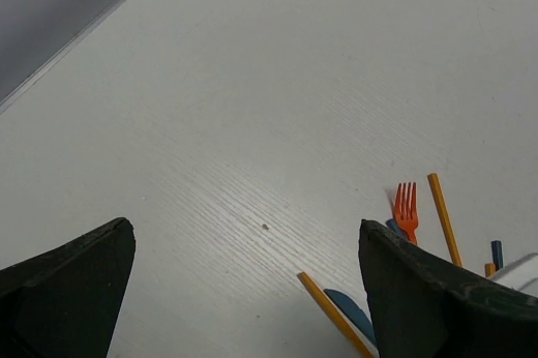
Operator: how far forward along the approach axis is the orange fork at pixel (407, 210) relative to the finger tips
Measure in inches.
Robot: ~6.2 in
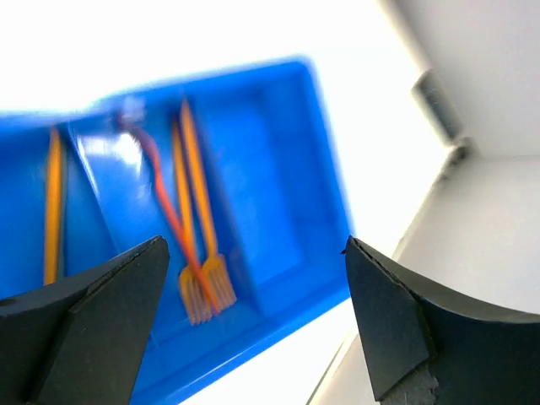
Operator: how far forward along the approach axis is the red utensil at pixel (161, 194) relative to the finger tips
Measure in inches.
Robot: ~3.7 in
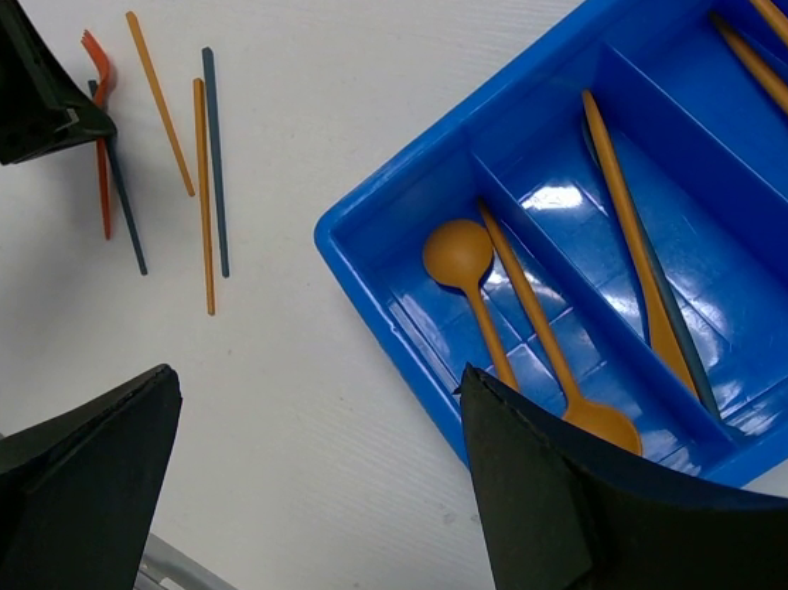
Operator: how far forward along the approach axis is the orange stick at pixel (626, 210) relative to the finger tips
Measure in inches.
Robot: ~5.7 in
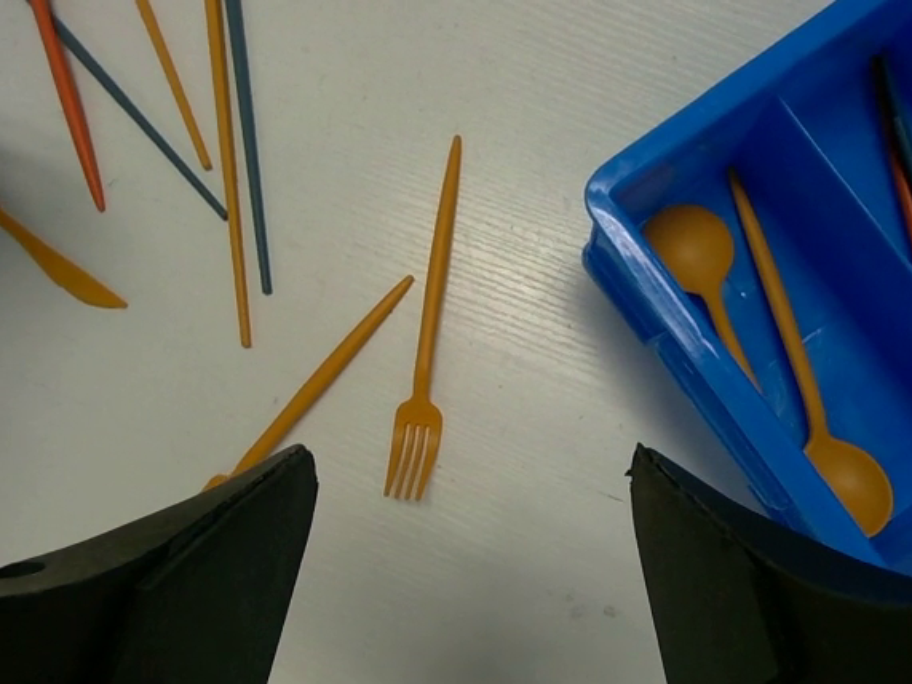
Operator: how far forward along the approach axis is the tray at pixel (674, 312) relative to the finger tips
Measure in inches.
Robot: ~2.9 in
